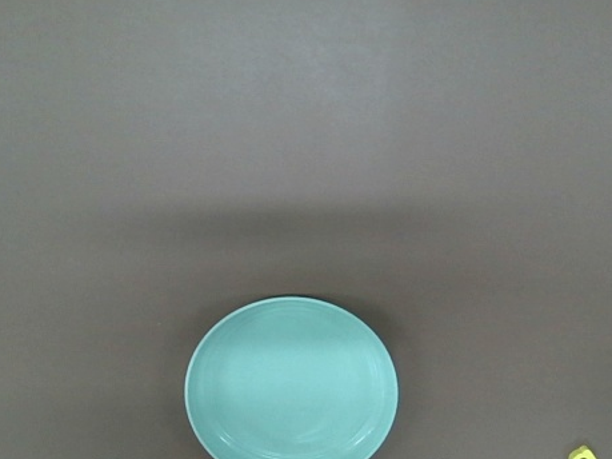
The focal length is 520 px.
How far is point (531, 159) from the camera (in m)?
0.449
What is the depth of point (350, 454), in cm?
50.6
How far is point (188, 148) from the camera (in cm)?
44.2
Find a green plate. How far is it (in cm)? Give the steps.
Location: (292, 384)
Opposite edges: (186, 392), (396, 392)
Apparent size = 396 - 186 = 210 px
Real size ≈ 19.6 cm
Depth = focal length * real size / apparent size = 520 * 19.6 / 210 = 48.5 cm
